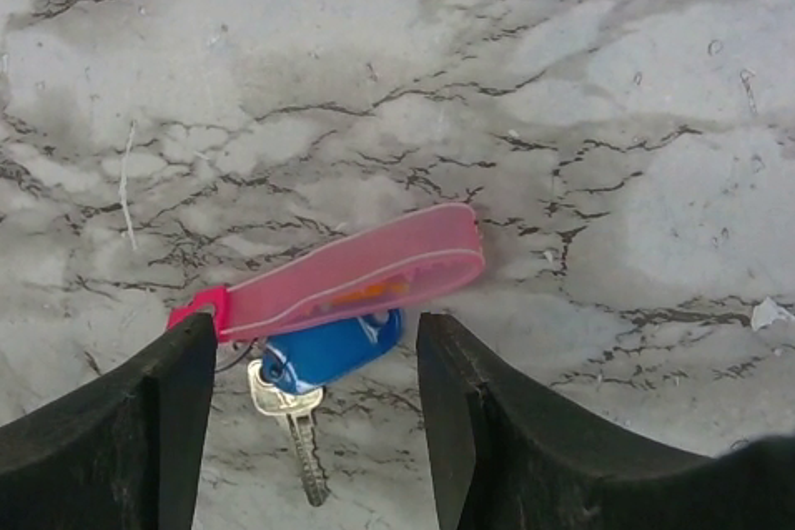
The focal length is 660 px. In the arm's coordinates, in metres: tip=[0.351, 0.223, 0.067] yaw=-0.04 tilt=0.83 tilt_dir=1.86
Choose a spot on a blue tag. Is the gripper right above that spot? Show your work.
Blue tag: pixel (303, 359)
Spot straight below the gripper: (358, 299)
Error right in the picture ≈ -0.022 m
Error up in the picture ≈ -0.023 m
Picture right, in the arm's axes = (cos(yaw), sin(yaw)) = (cos(-0.04), sin(-0.04)) = (0.999, -0.040)
Picture up, in the arm's axes = (-sin(yaw), cos(yaw)) = (0.040, 0.999)
Move = error right · picture right + error up · picture up = -0.022 · (0.999, -0.040) + (-0.023) · (0.040, 0.999) = (-0.023, -0.022) m
New position = tip + move = (0.351, 0.223) + (-0.023, -0.022) = (0.328, 0.201) m
Distance to move = √((-0.023)² + (-0.022)²) = 0.032 m
Lined up (within 0.02 m)? 0.032 ≥ 0.02, so no
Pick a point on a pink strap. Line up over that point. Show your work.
Pink strap: pixel (411, 260)
Spot straight below the gripper: (358, 299)
Error right in the picture ≈ 0.015 m
Error up in the picture ≈ 0.012 m
Picture right, in the arm's axes = (cos(yaw), sin(yaw)) = (cos(-0.04), sin(-0.04)) = (0.999, -0.040)
Picture up, in the arm's axes = (-sin(yaw), cos(yaw)) = (0.040, 0.999)
Move = error right · picture right + error up · picture up = 0.015 · (0.999, -0.040) + 0.012 · (0.040, 0.999) = (0.015, 0.011) m
New position = tip + move = (0.351, 0.223) + (0.015, 0.011) = (0.366, 0.234) m
Distance to move = √(0.015² + 0.011²) = 0.019 m
Lined up before the move (within 0.02 m)? 0.019 < 0.02, so yes
